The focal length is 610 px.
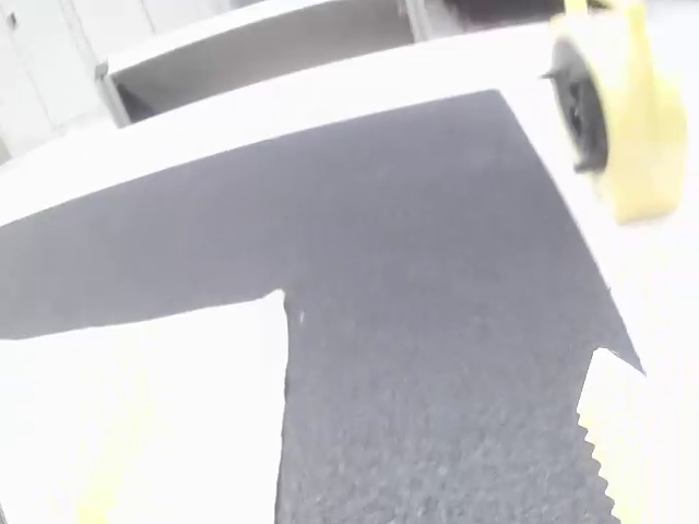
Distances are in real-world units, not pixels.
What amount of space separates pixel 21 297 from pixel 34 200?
32.8 centimetres

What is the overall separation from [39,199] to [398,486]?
0.840 m

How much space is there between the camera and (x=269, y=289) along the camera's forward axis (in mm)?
546

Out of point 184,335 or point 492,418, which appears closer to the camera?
point 492,418

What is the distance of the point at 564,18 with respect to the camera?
48.7cm

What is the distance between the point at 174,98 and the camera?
138.3 cm

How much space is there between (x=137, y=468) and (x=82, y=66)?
375.5cm

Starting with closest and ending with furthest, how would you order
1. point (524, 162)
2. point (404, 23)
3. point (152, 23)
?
point (524, 162)
point (404, 23)
point (152, 23)

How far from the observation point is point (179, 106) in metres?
1.400

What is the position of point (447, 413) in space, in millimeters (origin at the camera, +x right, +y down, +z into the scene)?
(61, 94, 395)

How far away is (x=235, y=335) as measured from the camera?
20.03 inches

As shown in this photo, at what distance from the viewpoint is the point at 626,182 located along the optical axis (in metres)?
0.481

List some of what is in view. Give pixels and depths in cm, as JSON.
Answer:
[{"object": "pale towel", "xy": [206, 382], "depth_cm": 47.3}]

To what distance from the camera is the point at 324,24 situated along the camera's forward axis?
128.3 cm

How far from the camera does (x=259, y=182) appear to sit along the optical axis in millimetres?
704

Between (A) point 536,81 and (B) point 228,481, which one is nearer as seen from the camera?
(B) point 228,481

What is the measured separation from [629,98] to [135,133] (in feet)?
2.804

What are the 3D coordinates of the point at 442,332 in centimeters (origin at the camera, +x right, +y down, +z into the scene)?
(6.5, 4.5, 45.5)
